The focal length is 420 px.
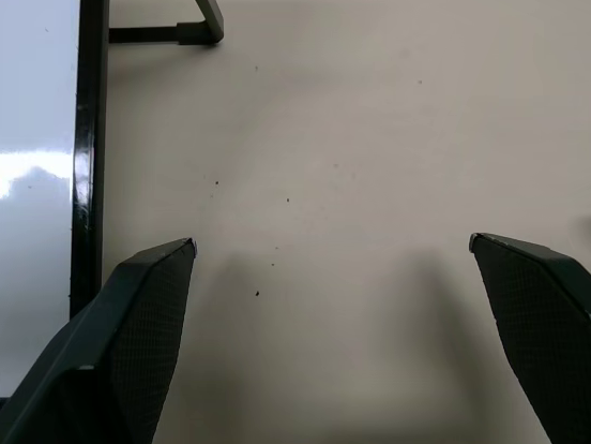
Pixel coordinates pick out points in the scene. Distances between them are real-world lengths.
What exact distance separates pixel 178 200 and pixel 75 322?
66mm

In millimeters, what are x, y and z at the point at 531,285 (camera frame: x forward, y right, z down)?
(79, 44, 12)

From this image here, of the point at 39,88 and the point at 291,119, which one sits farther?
the point at 291,119

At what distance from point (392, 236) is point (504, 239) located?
0.113 feet

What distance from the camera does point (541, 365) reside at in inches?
2.98

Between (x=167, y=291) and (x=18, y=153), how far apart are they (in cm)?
4.6

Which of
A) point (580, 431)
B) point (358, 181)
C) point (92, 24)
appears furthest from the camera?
point (358, 181)

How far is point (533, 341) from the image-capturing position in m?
0.078

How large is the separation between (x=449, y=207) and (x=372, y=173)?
0.083 ft

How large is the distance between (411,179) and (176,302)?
82mm

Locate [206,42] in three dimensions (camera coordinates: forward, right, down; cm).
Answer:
(14.7, -3.2, -6.3)

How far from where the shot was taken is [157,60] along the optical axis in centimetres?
14.4

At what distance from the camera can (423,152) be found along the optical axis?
13.5 centimetres

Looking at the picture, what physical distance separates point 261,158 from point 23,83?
0.218 feet

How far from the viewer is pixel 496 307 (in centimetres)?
9.5

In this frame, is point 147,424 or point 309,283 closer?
point 147,424

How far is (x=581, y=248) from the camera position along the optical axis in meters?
0.123

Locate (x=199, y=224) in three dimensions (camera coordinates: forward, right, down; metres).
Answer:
(0.126, -0.029, 0.001)

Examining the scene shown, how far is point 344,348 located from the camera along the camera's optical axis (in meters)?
0.114

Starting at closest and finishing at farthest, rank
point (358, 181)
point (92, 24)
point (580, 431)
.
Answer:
point (580, 431), point (92, 24), point (358, 181)

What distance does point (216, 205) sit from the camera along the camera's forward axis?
0.128 metres

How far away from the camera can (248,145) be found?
0.135 meters
